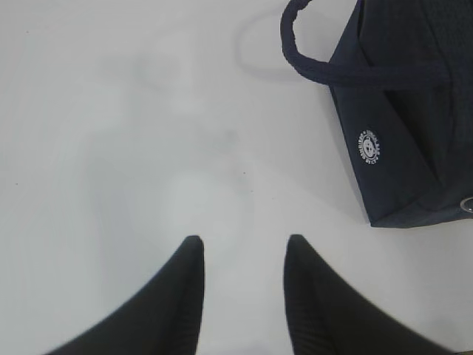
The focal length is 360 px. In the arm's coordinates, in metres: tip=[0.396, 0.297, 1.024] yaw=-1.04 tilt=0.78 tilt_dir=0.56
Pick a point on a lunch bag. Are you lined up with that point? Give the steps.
Lunch bag: at (397, 74)
Where the gripper would land if lowered vertically: (246, 304)
Error right in the image ≈ 0.102 m
Error up in the image ≈ 0.137 m
Image right, in the arm's axes = (cos(yaw), sin(yaw)) = (cos(-1.04), sin(-1.04)) = (0.506, -0.862)
Image up, in the arm's axes = (-sin(yaw), cos(yaw)) = (0.862, 0.506)
Move = error right * image right + error up * image up = 0.102 * (0.506, -0.862) + 0.137 * (0.862, 0.506) = (0.170, -0.019) m
Goal = tip + move = (0.396, 0.297) + (0.170, -0.019) = (0.566, 0.278) m
Length of the move = sqrt(0.170^2 + (-0.019)^2) = 0.171 m
Lined up (within 0.02 m)? 0.171 >= 0.02, so no
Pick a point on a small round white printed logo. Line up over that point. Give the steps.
Small round white printed logo: at (368, 146)
Where the gripper would land if lowered vertically: (246, 304)
Error right in the image ≈ 0.121 m
Error up in the image ≈ 0.145 m
Image right, in the arm's axes = (cos(yaw), sin(yaw)) = (cos(-1.04), sin(-1.04)) = (0.506, -0.862)
Image up, in the arm's axes = (-sin(yaw), cos(yaw)) = (0.862, 0.506)
Move = error right * image right + error up * image up = 0.121 * (0.506, -0.862) + 0.145 * (0.862, 0.506) = (0.186, -0.031) m
Goal = tip + move = (0.396, 0.297) + (0.186, -0.031) = (0.582, 0.266) m
Length of the move = sqrt(0.186^2 + (-0.031)^2) = 0.189 m
Lined up to begin with (within 0.02 m)? 0.189 >= 0.02, so no
